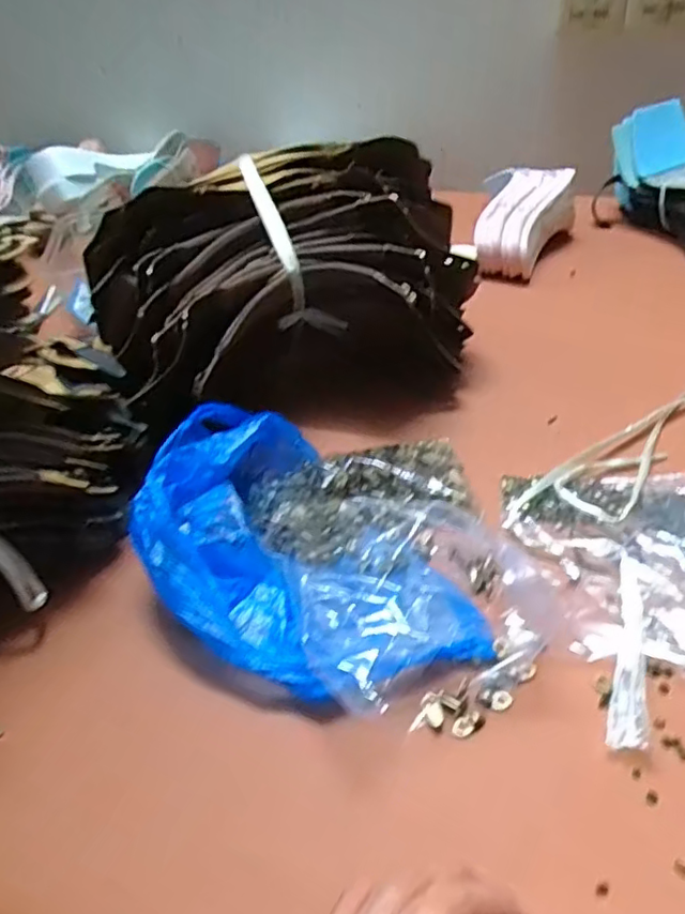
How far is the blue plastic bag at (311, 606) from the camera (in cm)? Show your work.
Edge pixels: (203, 404), (465, 662)
Real size ~ 24.0 cm
Apparent size = sqrt((465 - 203)**2 + (662 - 404)**2) = 368 px
Focal length ~ 640 px
Depth = focal length * real size / apparent size = 640 * 24.0 / 368 = 41.7 cm
